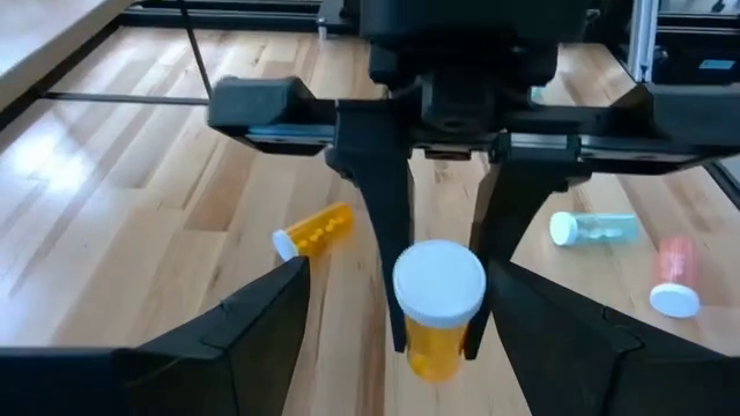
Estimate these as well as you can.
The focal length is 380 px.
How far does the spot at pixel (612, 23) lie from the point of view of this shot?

about 53.8 centimeters

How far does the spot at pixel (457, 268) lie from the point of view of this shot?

about 11.1 centimeters

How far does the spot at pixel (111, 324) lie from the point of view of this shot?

about 25.7 centimeters

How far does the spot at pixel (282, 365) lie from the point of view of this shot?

about 8.1 centimeters

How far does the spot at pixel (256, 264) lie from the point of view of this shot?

about 29.3 centimeters

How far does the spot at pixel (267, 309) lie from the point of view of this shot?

about 7.1 centimeters

